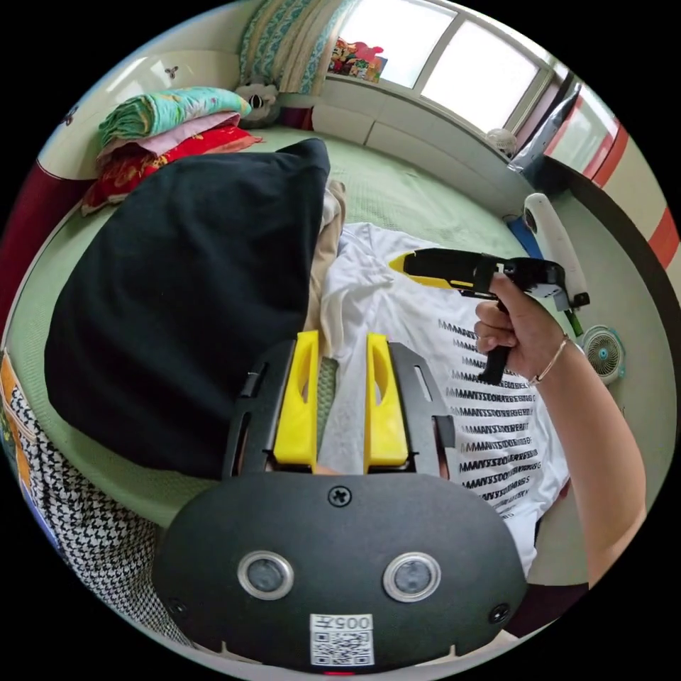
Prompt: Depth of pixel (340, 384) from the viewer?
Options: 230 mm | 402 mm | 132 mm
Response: 230 mm

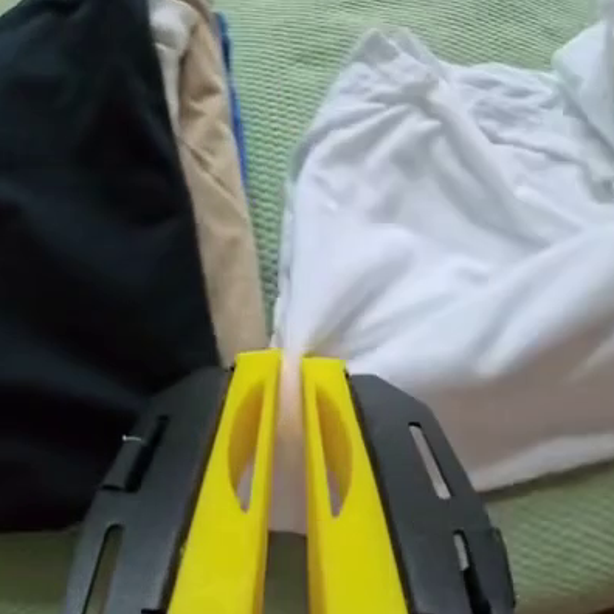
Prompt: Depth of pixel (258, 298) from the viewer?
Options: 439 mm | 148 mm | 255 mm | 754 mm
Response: 255 mm

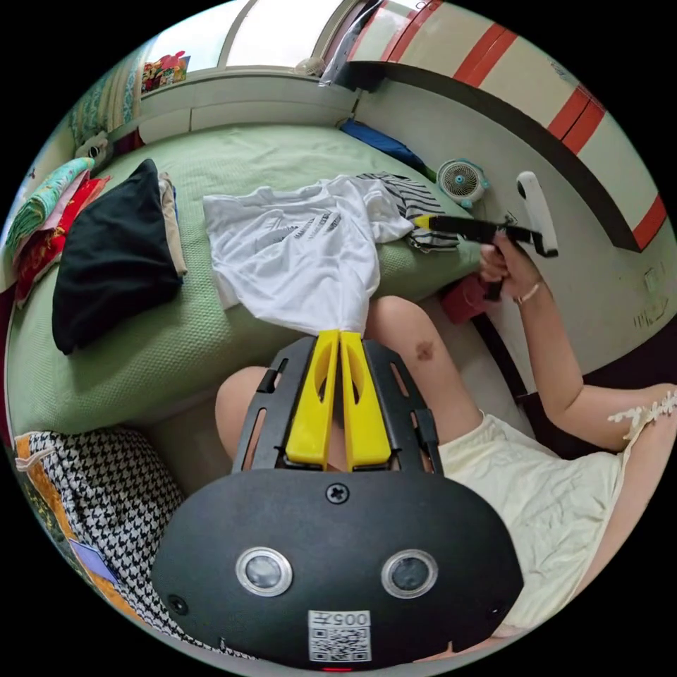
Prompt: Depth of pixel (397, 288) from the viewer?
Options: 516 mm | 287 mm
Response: 516 mm

